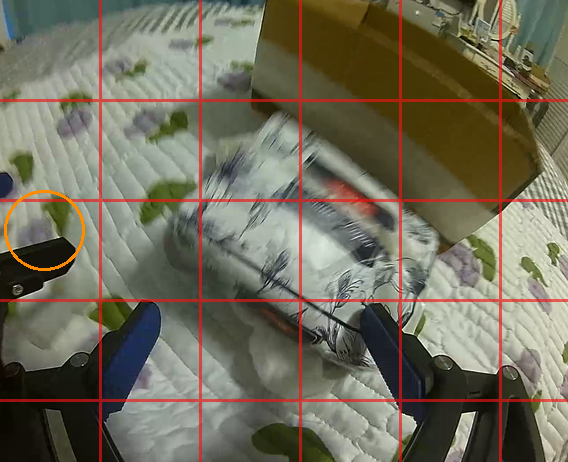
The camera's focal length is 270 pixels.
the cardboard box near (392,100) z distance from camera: 13.4 centimeters
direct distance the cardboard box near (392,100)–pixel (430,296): 12.3 centimeters
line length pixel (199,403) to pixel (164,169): 15.2 centimeters
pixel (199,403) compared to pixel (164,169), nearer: pixel (199,403)
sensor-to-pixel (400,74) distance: 12.0 centimeters
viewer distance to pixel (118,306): 12.9 centimeters
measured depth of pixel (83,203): 16.0 centimeters
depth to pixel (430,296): 15.6 centimeters
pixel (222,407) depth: 10.6 centimeters
